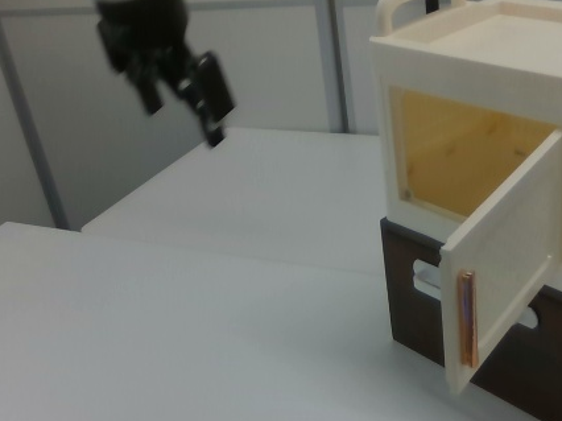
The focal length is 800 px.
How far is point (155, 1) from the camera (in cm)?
67.6
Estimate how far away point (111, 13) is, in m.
0.680
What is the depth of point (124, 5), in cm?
67.8
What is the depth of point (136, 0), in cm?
68.7
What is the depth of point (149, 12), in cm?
68.0
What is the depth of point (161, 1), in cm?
68.0
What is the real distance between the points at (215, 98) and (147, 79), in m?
0.099
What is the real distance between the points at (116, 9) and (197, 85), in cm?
9.1
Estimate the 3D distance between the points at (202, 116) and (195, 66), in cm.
5.9
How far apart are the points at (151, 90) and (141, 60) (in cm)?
7.5
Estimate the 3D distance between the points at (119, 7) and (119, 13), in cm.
0.6
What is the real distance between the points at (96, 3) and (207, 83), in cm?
11.3
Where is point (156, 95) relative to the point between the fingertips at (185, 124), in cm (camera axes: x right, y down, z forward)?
-3.2, -3.2, 1.0
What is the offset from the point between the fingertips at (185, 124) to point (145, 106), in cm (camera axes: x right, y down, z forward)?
-4.2, -2.0, 0.5
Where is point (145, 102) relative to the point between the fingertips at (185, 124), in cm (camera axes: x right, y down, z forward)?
-4.1, -2.4, 0.3
